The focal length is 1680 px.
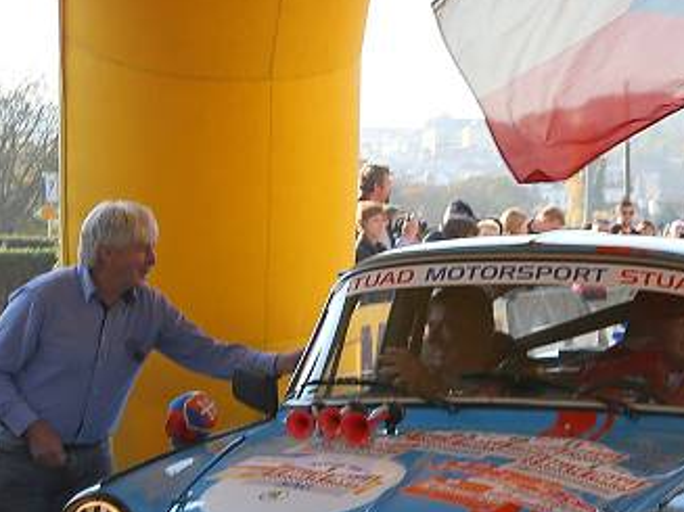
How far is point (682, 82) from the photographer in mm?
6031

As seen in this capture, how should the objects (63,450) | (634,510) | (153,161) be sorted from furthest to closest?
1. (153,161)
2. (63,450)
3. (634,510)

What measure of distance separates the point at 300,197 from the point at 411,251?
2691 millimetres

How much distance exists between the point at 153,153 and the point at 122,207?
215 cm

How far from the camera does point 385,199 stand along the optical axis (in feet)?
42.0

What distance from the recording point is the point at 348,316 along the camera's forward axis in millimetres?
6129

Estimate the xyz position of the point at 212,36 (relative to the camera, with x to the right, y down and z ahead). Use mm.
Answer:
(-625, -1066, 8376)

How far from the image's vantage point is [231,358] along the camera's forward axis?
672cm

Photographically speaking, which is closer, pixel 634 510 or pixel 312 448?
pixel 634 510

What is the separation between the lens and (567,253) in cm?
585

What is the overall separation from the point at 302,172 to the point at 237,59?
709mm

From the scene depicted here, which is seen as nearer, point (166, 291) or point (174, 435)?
point (174, 435)

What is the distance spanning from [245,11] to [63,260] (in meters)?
1.52

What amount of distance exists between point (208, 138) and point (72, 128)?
2.34 ft

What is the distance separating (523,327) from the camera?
5916 mm

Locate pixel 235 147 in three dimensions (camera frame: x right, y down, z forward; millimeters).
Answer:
(-525, -537, 8494)

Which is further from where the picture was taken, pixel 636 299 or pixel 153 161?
pixel 153 161

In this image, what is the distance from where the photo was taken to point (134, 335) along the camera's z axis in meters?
6.49

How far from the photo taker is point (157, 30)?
27.5 feet

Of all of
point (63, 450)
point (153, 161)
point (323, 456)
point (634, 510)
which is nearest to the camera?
point (634, 510)

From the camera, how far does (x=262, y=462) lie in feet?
16.9

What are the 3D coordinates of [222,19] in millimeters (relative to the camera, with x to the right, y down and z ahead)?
(-572, -1145, 8353)

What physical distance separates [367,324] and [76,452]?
4.05 feet
